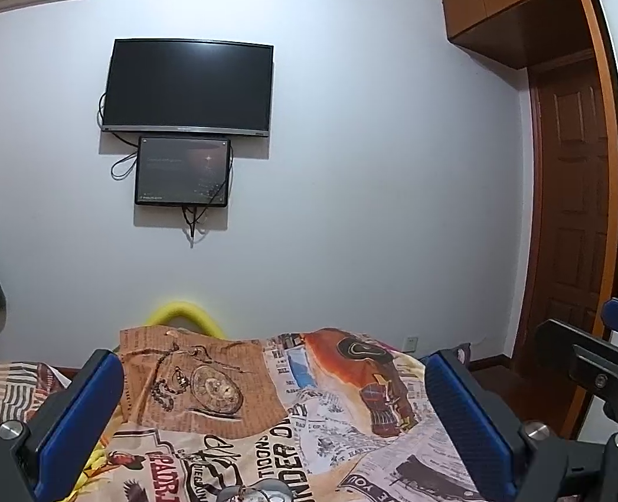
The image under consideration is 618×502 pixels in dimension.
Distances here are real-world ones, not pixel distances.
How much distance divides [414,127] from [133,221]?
1.44m

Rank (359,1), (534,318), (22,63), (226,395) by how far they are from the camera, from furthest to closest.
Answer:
(534,318)
(359,1)
(22,63)
(226,395)

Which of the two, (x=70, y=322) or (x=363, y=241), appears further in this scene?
(x=363, y=241)

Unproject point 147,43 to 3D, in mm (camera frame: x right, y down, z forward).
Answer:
(-678, -902, 1270)

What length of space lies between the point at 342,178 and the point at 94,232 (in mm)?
1155

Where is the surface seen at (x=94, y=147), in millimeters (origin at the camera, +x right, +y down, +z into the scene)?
(-919, -453, 1323)

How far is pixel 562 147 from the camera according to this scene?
67.98 inches

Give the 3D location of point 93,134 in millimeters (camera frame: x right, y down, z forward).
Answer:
(-924, -509, 1315)

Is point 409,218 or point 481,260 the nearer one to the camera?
point 409,218

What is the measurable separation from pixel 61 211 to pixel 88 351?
65.3cm

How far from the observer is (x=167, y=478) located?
15.83 inches

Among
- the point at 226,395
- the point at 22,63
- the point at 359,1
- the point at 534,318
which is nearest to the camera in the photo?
the point at 226,395

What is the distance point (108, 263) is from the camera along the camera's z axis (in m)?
1.40

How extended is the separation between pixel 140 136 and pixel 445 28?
1.82 metres

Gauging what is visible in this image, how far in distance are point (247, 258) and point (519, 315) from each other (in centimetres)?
179.0

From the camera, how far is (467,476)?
1.415ft

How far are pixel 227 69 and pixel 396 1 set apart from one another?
1.10 m

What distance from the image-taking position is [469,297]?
79.72 inches

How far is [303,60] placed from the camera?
1.56m

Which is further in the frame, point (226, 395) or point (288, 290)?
point (288, 290)

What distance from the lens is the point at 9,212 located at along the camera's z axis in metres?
1.22

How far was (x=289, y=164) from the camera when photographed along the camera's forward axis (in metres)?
1.60

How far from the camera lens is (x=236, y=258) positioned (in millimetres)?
1579
